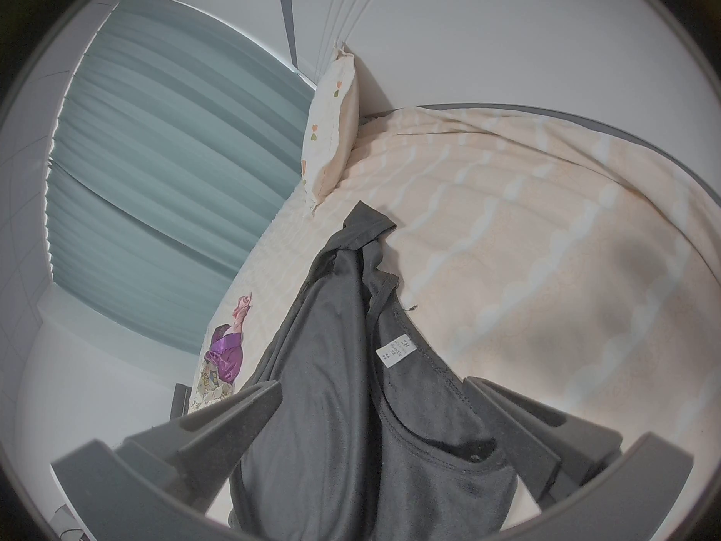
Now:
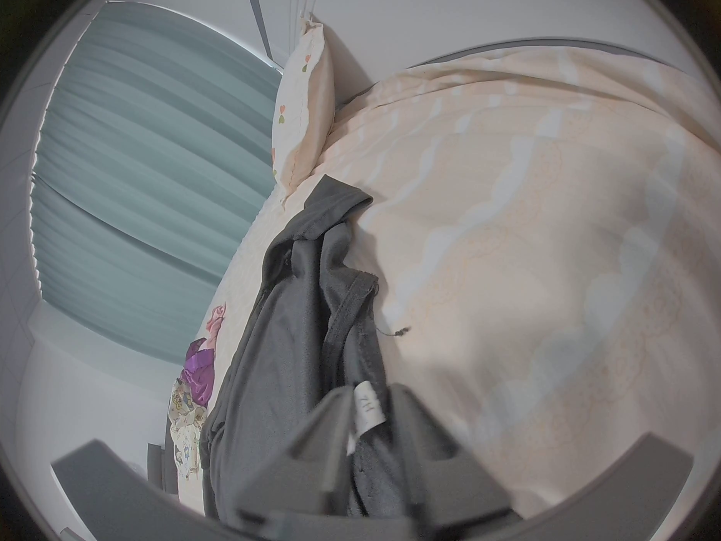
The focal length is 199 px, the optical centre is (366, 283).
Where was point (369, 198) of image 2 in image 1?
[394, 225]
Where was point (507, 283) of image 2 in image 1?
[467, 284]
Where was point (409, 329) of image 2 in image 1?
[416, 306]
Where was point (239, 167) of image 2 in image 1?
[260, 166]
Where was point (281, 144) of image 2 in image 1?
[313, 158]
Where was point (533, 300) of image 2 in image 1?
[478, 293]
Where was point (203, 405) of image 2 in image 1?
[229, 382]
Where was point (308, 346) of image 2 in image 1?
[357, 316]
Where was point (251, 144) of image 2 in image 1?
[272, 145]
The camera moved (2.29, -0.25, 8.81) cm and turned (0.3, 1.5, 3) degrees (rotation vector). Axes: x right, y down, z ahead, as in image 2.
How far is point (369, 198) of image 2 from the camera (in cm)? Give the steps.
Same point in image 1: (394, 225)
Lens distortion: small
Corrected for the turn = (394, 225) rotated by (-0.3, -1.5, -3) degrees = (386, 225)
Parallax in y = 225 - 198 = 27 px
Pixels from centre = 225 - 283 = -58 px
Depth = (focal length * move down - pixels from centre * move ahead) / parallax = (199 * (-0.25) - (-58) * 8.81) / 27 = (-49.75 - (-510.98)) / 27 = 461.23 / 27 = 17.1 cm
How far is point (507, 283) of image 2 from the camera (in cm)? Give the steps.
Same point in image 1: (467, 284)
Lens distortion: too large to triangulate
Estimated depth: about 7.3 cm
